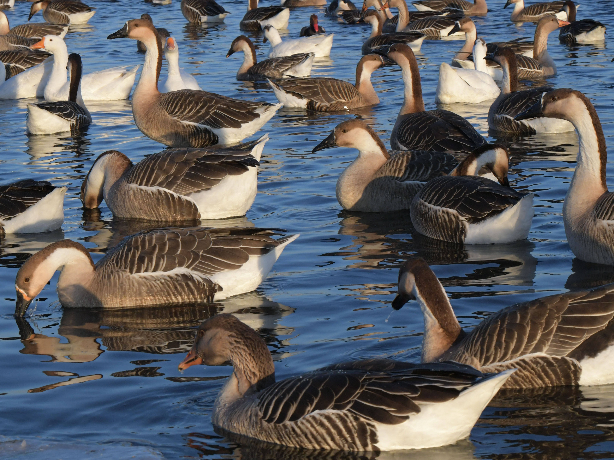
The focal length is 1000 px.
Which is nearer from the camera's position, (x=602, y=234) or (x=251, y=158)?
(x=602, y=234)

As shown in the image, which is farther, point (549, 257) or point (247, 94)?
point (247, 94)

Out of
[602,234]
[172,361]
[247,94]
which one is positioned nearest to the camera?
[172,361]

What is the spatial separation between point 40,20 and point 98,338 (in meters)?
29.2

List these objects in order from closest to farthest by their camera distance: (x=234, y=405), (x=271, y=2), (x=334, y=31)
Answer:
1. (x=234, y=405)
2. (x=334, y=31)
3. (x=271, y=2)

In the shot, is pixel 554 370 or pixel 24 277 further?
pixel 24 277

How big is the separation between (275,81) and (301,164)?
4.75 metres

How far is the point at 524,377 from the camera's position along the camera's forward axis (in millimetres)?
6736

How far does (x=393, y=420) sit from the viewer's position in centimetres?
581

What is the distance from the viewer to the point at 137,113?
1555cm

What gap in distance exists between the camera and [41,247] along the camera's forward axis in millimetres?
11263

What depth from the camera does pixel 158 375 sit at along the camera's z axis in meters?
7.41

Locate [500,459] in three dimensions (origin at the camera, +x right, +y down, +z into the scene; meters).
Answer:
(1.13, 1.34, 5.83)

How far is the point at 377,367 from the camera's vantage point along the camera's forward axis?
623cm

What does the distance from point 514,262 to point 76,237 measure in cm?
499

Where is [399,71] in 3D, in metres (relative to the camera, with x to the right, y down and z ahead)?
(2.11, -3.64, 22.87)

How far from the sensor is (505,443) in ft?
19.8

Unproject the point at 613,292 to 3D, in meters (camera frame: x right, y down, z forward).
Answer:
(2.06, 0.42, 6.71)

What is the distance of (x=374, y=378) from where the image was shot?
5942 millimetres

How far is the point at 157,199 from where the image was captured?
38.6 feet

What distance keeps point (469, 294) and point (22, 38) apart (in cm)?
2013

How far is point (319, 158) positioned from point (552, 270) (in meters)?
5.91

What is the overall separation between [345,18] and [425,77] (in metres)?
9.99
